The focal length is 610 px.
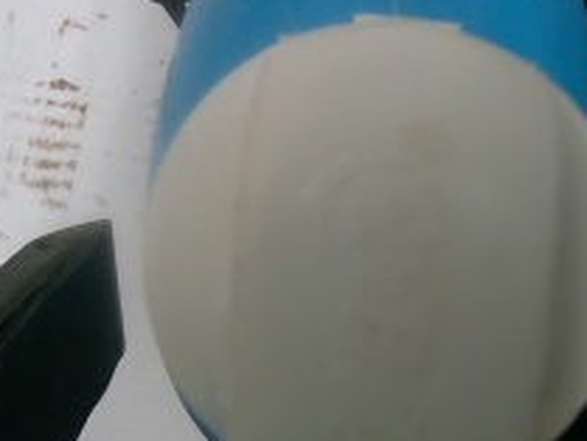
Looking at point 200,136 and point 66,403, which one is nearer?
point 200,136

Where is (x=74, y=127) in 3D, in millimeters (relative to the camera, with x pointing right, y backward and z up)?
(-122, -342, 52)

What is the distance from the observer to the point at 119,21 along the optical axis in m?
0.338

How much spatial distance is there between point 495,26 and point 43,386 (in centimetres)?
7.7

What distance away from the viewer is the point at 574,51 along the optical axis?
2.70 inches

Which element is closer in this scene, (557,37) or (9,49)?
(557,37)

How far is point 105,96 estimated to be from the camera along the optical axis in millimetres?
340

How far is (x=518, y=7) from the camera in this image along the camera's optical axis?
6.5cm

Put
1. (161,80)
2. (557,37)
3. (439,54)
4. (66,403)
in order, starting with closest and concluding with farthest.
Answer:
(439,54)
(557,37)
(66,403)
(161,80)

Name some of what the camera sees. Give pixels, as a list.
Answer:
- cap (386, 296)

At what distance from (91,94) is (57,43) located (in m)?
0.034

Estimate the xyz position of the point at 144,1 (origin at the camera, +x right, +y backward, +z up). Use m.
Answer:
(-0.082, -0.336, 0.121)

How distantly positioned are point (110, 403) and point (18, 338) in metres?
0.293

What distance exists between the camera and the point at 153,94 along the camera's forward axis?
0.339 meters

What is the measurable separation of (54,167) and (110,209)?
0.039 m

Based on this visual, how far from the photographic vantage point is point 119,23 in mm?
338

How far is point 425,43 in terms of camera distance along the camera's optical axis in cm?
3.7

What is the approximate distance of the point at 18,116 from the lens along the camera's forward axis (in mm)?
343
